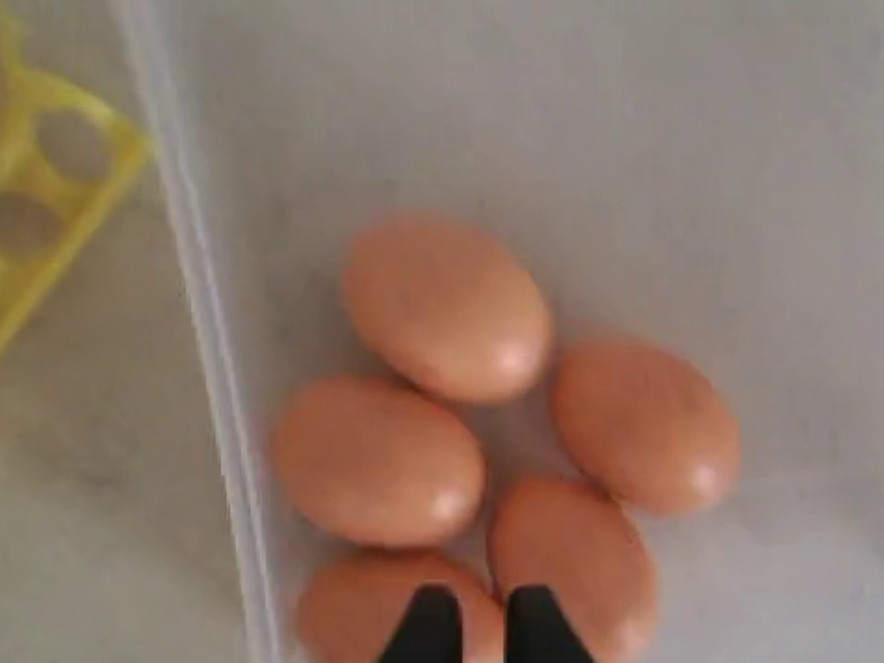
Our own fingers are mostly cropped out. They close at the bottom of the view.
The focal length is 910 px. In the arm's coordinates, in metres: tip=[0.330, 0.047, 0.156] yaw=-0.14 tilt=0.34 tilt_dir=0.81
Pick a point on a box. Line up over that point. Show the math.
Box: at (801, 168)
Going straight down, the gripper lands at: (401, 493)
Error right in the image ≈ 0.134 m
Error up in the image ≈ 0.095 m
Image right, in the arm's axes = (cos(yaw), sin(yaw)) = (cos(-0.14), sin(-0.14)) = (0.990, -0.140)
Image up, in the arm's axes = (-sin(yaw), cos(yaw)) = (0.140, 0.990)
Move = error right × image right + error up × image up = 0.134 × (0.990, -0.140) + 0.095 × (0.140, 0.990) = (0.146, 0.075) m
New position = tip + move = (0.330, 0.047) + (0.146, 0.075) = (0.476, 0.122) m
Distance to move = √(0.146² + 0.075²) = 0.164 m
Lined up before moving (within 0.02 m)? 0.164 ≥ 0.02, so no
